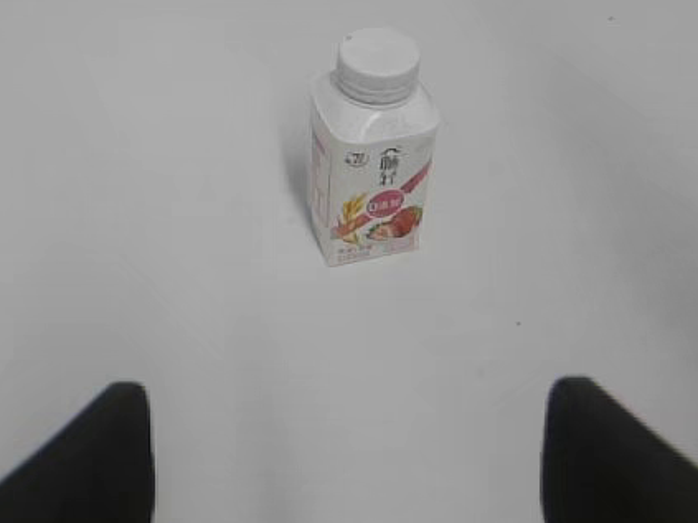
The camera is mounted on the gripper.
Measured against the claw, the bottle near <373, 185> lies right.
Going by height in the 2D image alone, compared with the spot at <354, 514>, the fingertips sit higher.
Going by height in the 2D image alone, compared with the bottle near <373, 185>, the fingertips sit lower.
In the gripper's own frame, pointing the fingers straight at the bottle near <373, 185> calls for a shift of 15 millimetres to the right and 49 millimetres down.
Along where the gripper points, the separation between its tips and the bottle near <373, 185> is 244 millimetres.
